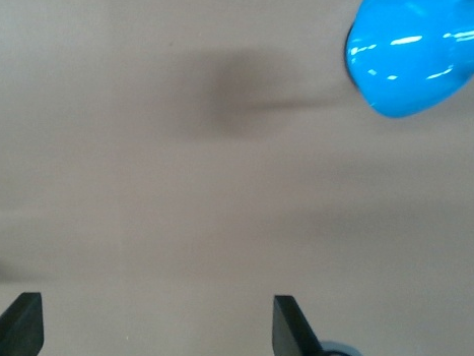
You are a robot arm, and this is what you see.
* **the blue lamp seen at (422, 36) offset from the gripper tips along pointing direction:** 0.14 m
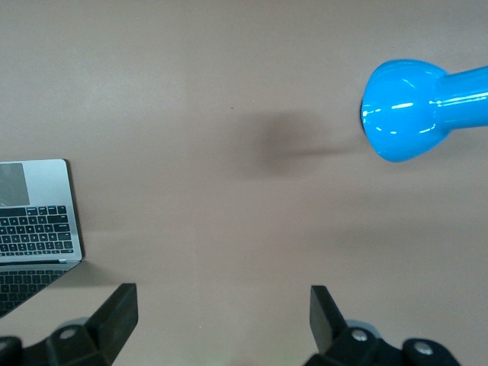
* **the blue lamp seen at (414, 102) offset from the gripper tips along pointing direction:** 0.15 m
